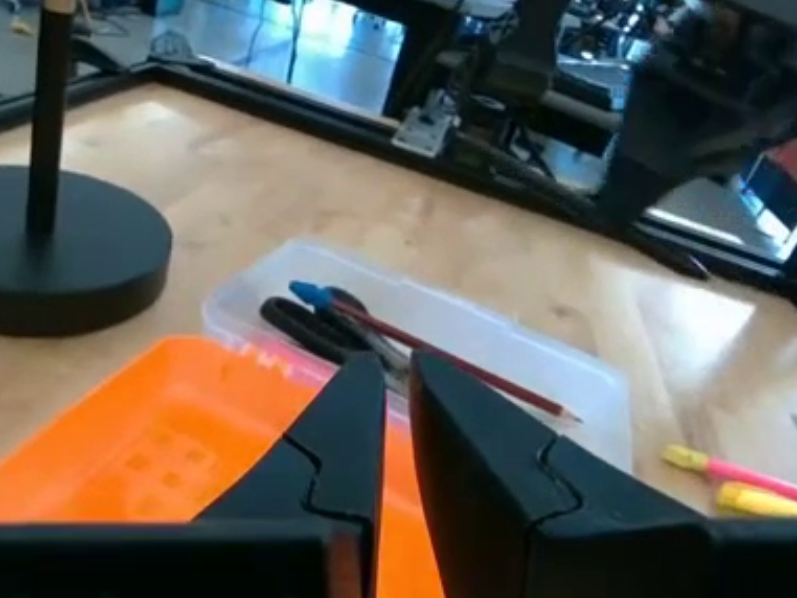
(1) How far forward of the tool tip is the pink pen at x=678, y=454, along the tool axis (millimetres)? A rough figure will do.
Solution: About 227 mm
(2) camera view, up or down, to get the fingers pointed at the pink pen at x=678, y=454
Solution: Down
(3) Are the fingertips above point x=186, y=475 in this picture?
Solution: Yes
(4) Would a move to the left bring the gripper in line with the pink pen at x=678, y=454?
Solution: No
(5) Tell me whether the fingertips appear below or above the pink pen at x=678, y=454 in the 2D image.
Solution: Above
